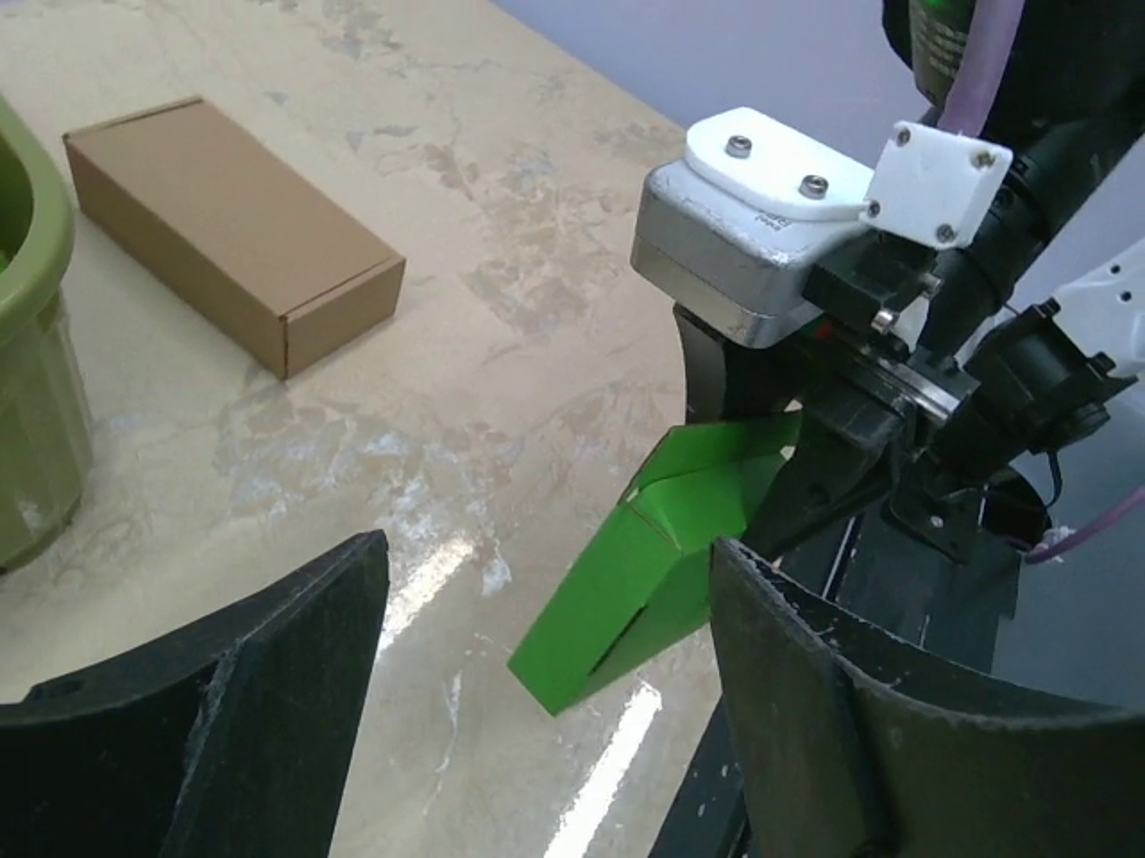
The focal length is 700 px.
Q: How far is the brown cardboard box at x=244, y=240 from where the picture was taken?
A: It's about 39.1 centimetres away.
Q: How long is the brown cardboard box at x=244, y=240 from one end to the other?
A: That's around 18.9 centimetres.
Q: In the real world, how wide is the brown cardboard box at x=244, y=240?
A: About 10.3 centimetres, judging by the image.
